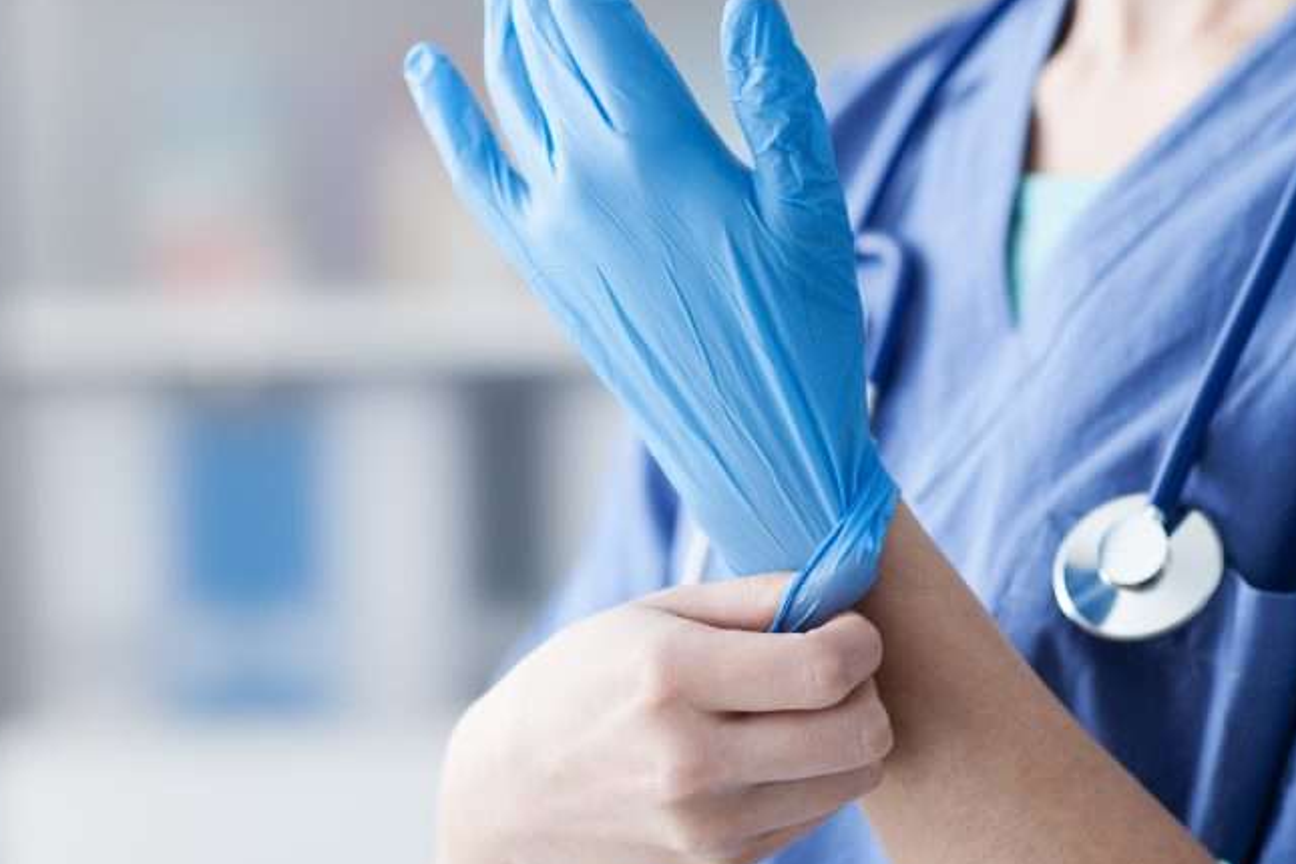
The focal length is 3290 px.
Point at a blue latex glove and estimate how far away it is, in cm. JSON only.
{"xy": [676, 242], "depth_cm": 100.2}
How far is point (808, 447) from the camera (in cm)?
102.2
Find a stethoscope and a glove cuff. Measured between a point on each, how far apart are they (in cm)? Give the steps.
Stethoscope: at (1142, 529), depth ≈ 112.6 cm
Glove cuff: at (842, 557), depth ≈ 101.8 cm
Gap in the image plane ≈ 10.5 cm
Depth gap = 112.6 − 101.8 = 10.8 cm
Distance = √(gap in the image plane² + depth gap²) = √(10.5² + 10.8²) = 15.1 cm
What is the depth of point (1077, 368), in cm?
117.2
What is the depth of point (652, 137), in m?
0.99
